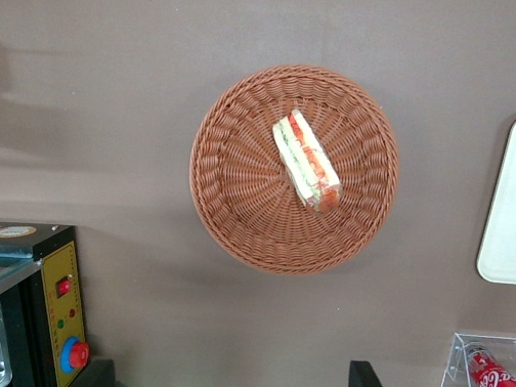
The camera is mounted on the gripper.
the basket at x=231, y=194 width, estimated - 29.2 centimeters.
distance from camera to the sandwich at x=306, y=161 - 50.8 centimeters.
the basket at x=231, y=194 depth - 61.3 centimeters.
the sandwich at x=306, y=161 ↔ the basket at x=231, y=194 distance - 15.1 centimeters.
